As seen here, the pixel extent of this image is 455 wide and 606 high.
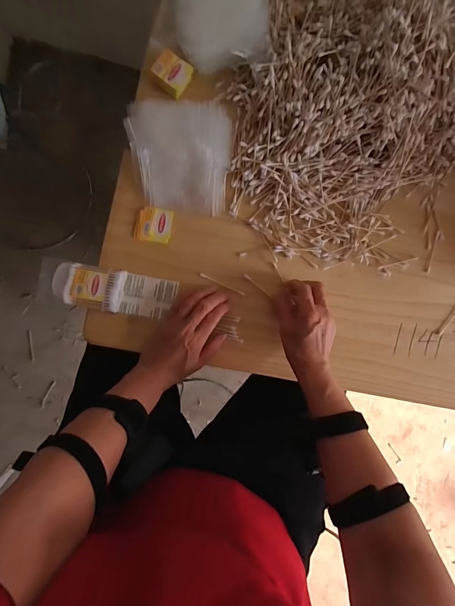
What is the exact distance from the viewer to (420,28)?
1.311ft

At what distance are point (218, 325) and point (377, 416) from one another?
76.7cm

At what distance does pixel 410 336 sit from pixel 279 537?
336mm

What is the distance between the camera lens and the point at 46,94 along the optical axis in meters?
0.865

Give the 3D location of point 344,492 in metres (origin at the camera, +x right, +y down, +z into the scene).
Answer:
(0.116, 0.189, 0.311)

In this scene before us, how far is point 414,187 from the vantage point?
0.480m

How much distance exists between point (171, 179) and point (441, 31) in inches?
15.56

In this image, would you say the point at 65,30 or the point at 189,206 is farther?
the point at 65,30

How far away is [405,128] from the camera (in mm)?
429

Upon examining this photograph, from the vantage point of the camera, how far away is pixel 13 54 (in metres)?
0.845

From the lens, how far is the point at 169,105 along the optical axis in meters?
0.424

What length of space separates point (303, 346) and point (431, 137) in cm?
35.8

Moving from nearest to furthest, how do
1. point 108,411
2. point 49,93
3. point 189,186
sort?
point 108,411 < point 189,186 < point 49,93

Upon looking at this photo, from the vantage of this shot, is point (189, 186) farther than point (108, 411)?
Yes

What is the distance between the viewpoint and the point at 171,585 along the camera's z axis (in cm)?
23.4

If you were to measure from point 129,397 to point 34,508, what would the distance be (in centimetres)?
13.9

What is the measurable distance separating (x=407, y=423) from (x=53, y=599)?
1.049 metres

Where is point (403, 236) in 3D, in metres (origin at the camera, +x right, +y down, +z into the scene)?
(0.271, -0.103, 0.482)

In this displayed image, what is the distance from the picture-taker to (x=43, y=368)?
0.901 m

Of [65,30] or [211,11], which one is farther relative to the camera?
[65,30]

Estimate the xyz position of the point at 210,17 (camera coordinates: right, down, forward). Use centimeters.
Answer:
(-2.3, -38.5, 42.1)

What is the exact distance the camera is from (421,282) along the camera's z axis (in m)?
0.484

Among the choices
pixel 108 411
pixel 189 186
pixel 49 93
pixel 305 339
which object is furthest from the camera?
pixel 49 93
